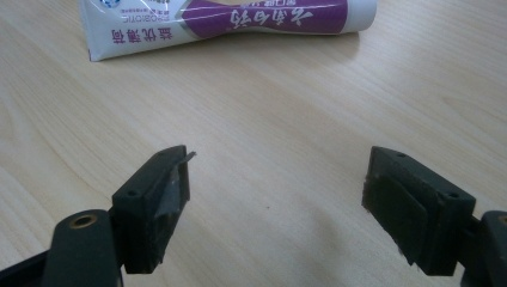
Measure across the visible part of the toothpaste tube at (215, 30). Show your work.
Physical size ≈ 19.0 cm
Opposite edges: (85, 30), (360, 30)
Size in the image = 360 - 85 = 275 px
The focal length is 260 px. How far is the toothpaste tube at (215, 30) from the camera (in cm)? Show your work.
Distance = focal length * physical size / size in the image = 260 * 19.0 / 275 = 18.0 cm
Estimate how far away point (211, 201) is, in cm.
13.2
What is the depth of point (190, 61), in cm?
18.0
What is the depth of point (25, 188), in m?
0.131
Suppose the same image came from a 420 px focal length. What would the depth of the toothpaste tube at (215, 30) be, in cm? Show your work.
Distance = focal length * physical size / size in the image = 420 * 19.0 / 275 = 29.0 cm
